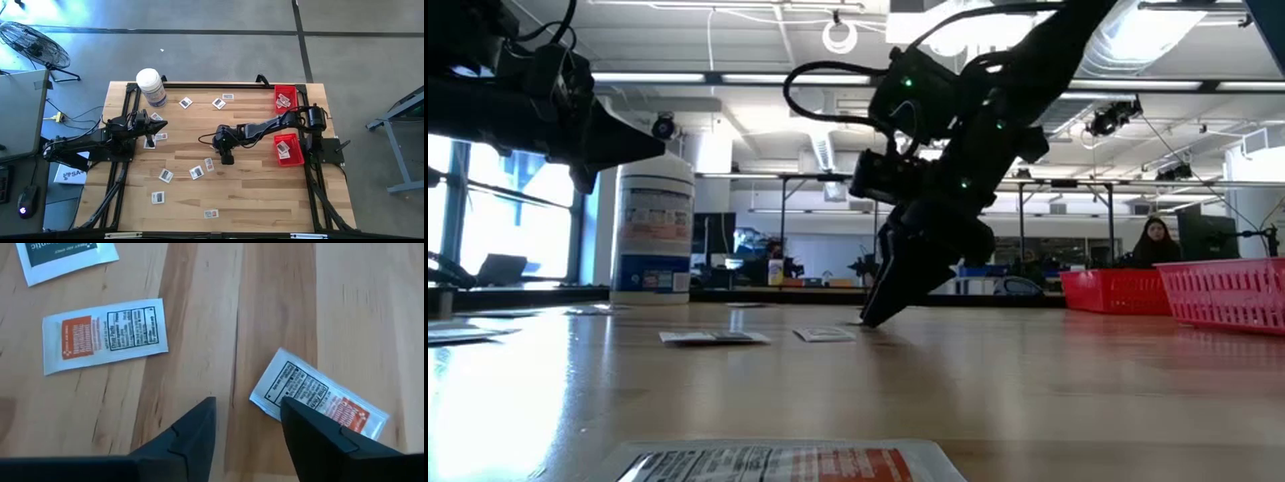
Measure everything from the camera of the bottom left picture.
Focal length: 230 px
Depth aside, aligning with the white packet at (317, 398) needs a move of 0.034 m to the right and 0.001 m up.
